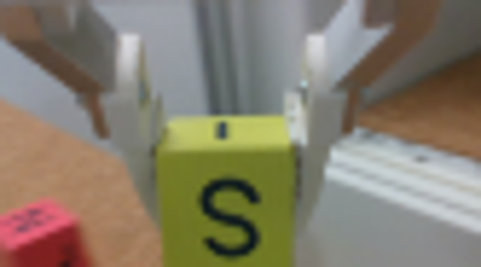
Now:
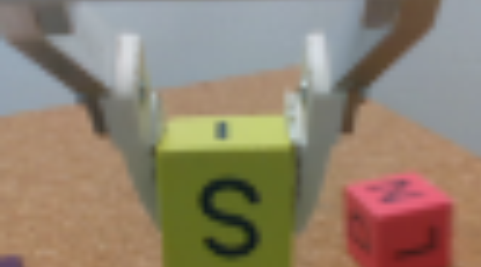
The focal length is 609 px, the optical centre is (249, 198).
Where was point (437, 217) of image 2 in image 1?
[68, 236]
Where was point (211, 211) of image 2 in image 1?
moved
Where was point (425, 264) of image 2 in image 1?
out of view
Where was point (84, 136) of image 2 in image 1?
out of view
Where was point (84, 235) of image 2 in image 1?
out of view
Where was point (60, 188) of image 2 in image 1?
out of view
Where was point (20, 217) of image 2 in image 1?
out of view
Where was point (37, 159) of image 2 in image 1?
out of view
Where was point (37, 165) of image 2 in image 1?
out of view
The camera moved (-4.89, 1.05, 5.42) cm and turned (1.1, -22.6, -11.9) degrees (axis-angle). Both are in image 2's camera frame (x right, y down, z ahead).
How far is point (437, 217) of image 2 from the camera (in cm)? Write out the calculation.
Match in image 1: (68, 236)
Lens distortion: small
Corrected for the turn = (68, 236) rotated by (-1.1, 22.6, 11.9) degrees = (307, 234)
Disparity in x = 307 - 437 = -130 px
Pixels from centre = 307 - 249 = 58 px
Depth = (focal length × move right - pixels from centre × move ahead) / disparity = (609 × (-4.89) - 58 × 5.42) / (-130) = (-2978.01 - 314.36) / (-130) = -3292.37 / (-130) = 25.3 cm
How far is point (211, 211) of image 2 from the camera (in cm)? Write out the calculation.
Match in image 1: it moved, so can't triangulate
Depth ≈ 17.4 cm
